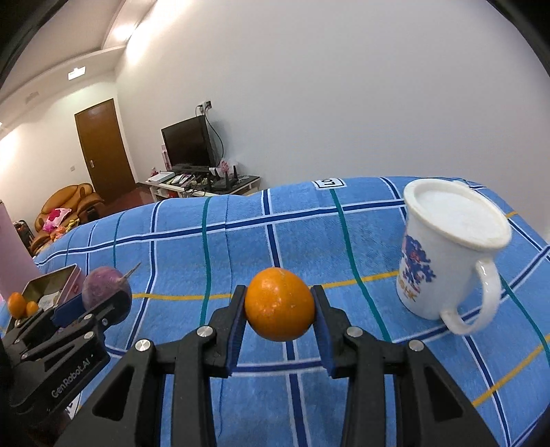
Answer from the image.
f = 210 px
### Of the mug at [450, 254] and point [130, 374], is the latter farther from the camera? True or false?
false

### What depth would a depth sensor at the camera report for point [132, 322]?
176mm

### Report the depth value at point [150, 116].
2071mm

